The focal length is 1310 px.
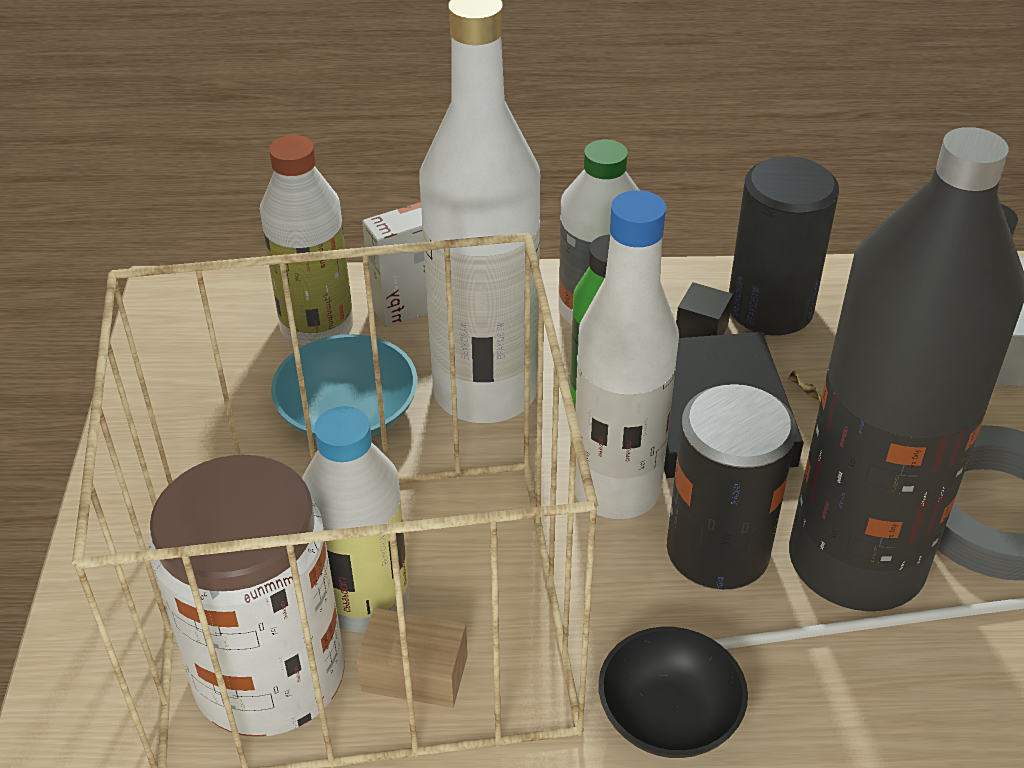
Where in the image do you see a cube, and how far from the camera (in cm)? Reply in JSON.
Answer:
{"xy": [703, 311], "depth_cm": 96.2}

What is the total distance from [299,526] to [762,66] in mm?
2274

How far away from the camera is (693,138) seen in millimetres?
2537

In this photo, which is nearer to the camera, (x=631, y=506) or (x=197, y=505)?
(x=197, y=505)

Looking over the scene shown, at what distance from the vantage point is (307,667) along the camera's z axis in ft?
2.354

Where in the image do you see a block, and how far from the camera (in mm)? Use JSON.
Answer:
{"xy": [426, 654], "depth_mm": 748}

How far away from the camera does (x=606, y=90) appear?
8.733 ft

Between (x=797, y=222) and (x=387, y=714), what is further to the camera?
(x=797, y=222)

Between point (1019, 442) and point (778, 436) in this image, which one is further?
point (1019, 442)

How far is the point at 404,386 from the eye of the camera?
93.1 cm

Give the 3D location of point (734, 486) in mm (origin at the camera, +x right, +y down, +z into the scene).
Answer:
(127, 58, 749)

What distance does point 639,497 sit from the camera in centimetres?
85.1

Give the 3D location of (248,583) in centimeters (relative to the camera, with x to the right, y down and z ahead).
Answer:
(-13.1, 9.9, 65.2)

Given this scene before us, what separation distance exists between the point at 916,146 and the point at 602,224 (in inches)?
69.84

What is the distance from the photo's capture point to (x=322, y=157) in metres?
2.496

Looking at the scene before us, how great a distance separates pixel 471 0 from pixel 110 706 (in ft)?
1.500

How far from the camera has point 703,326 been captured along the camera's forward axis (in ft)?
3.173

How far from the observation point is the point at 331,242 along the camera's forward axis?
92.7cm

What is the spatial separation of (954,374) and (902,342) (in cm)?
3.3
